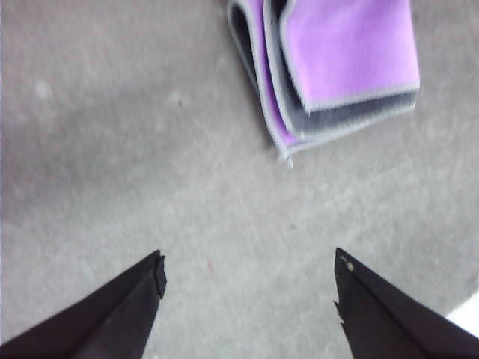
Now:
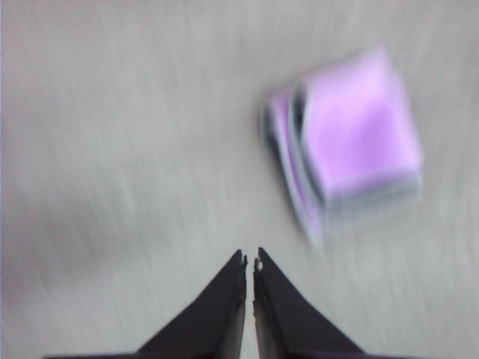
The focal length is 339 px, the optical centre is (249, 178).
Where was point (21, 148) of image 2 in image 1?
out of view
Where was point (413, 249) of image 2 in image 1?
[393, 178]
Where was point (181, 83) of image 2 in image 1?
out of view
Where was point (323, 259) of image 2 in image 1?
[292, 185]
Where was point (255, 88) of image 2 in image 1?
out of view
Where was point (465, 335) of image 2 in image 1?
[432, 269]
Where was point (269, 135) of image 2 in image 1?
[239, 23]
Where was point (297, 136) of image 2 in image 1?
[276, 26]
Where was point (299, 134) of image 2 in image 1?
[278, 23]
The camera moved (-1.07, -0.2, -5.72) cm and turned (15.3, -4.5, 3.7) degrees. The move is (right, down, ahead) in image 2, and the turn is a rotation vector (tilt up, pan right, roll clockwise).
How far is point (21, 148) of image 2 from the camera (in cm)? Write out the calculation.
In image 1: out of view, so can't triangulate
Estimated depth ≈ 26.2 cm
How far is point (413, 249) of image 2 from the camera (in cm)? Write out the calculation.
In image 1: (393, 178)
Lens distortion: small
Without the rotation = (393, 178) rotated by (-15.3, 4.5, -3.7) degrees = (434, 261)
Disparity in x = 434 - 413 = 21 px
Pixels from centre = 434 - 249 = 185 px
Depth = (focal length * move right - pixels from centre * move ahead) / disparity = (339 * (-1.07) - 185 * (-5.72)) / 21 = (-362.73 - (-1058.2)) / 21 = 695.47 / 21 = 33.1 cm
